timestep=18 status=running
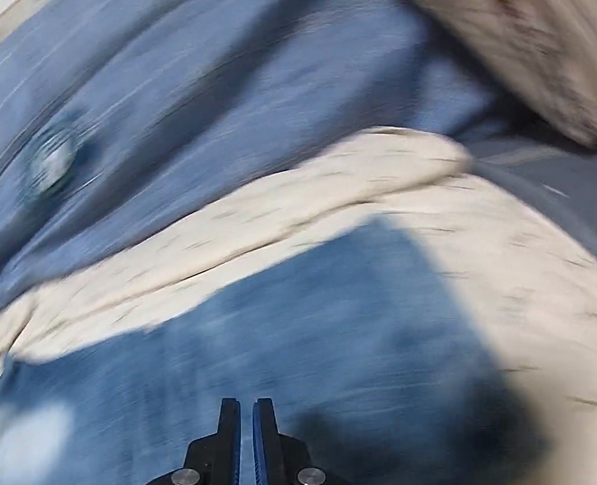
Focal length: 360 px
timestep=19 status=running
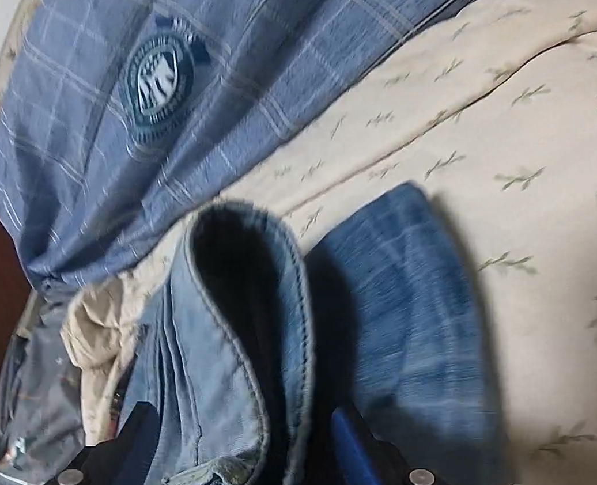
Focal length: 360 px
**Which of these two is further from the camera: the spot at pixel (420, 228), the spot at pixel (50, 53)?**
spot at pixel (50, 53)

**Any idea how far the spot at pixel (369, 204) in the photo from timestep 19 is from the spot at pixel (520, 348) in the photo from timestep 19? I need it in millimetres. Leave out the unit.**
98

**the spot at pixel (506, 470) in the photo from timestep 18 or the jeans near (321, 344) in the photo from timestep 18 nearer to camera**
spot at pixel (506, 470) in the photo from timestep 18

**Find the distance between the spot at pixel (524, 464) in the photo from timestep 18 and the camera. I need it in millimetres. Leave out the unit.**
107

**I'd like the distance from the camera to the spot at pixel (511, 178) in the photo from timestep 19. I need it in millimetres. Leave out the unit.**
156

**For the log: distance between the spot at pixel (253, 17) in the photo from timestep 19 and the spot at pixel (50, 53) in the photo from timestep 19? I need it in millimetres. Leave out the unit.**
317

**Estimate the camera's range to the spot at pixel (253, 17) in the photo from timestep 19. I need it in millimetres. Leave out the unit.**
300

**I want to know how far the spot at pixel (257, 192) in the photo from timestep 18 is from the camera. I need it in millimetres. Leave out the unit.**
366

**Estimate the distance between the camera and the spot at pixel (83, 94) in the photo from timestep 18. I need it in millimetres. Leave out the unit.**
392

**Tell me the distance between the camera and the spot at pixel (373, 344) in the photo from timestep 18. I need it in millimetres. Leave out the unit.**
166

